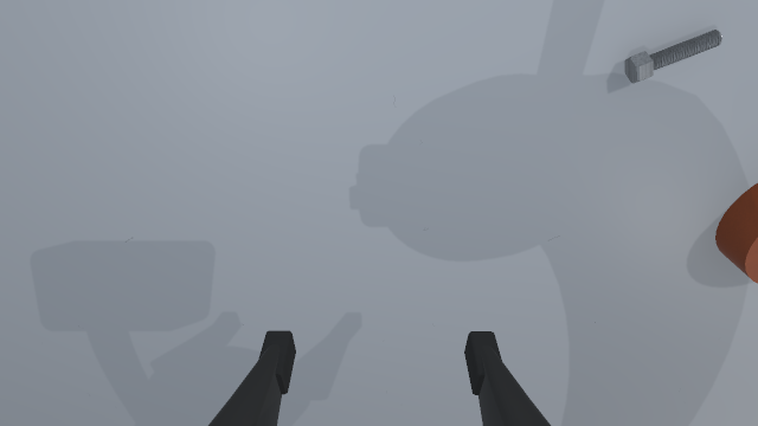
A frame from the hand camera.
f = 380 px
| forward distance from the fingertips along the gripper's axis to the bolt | 7 centimetres |
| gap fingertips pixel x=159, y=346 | 19 centimetres |
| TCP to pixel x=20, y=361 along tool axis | 7 centimetres |
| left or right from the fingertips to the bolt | Right |
